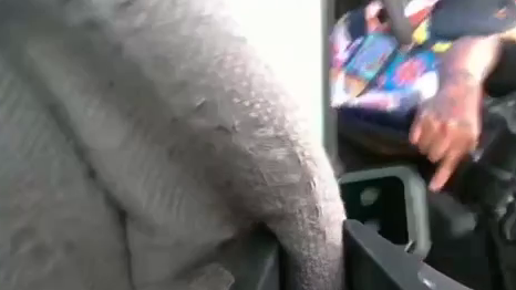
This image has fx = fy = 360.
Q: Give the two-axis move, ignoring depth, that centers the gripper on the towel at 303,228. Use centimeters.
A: 0.4cm to the left and 1.4cm up should do it.
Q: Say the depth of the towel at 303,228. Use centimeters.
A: It's roughly 8.6cm from the lens.
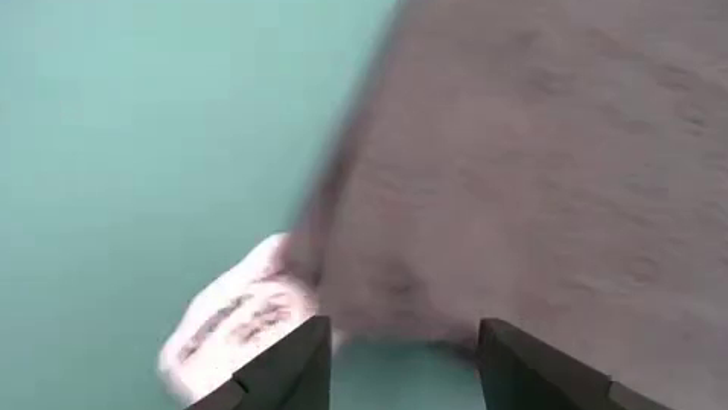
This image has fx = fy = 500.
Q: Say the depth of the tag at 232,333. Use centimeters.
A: It's roughly 14.1cm from the lens.
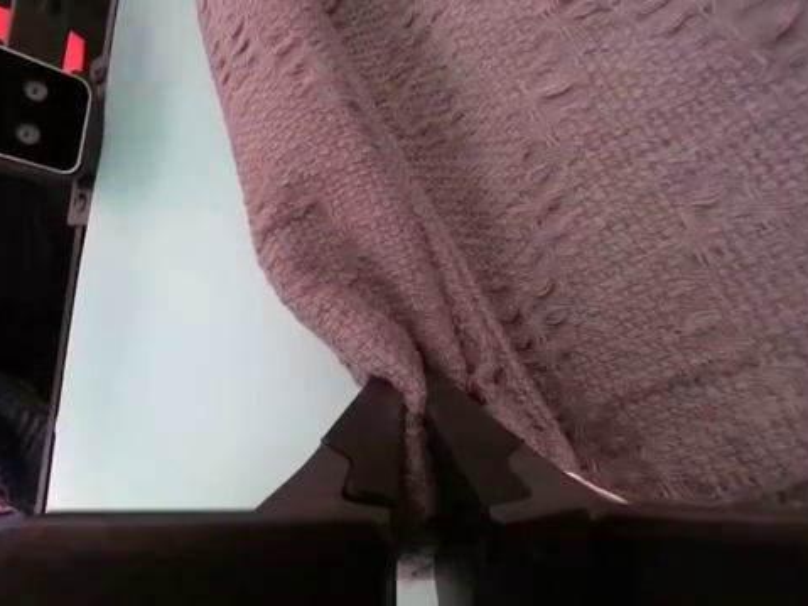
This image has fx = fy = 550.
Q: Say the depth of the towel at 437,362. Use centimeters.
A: It's roughly 10.9cm from the lens.
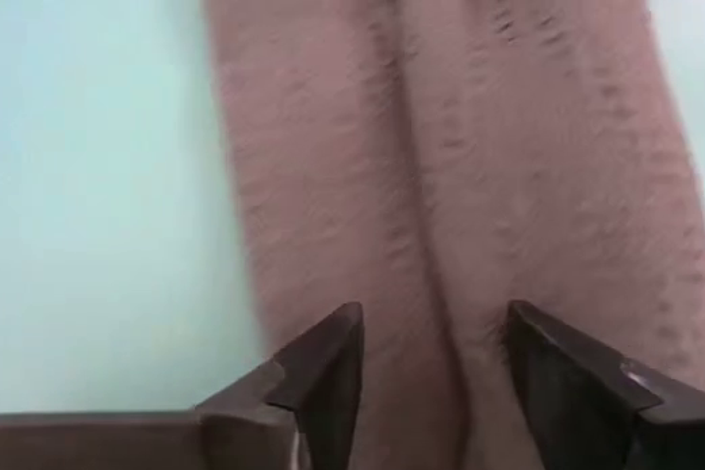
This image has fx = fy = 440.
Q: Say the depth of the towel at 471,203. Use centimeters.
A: It's roughly 11.8cm from the lens.
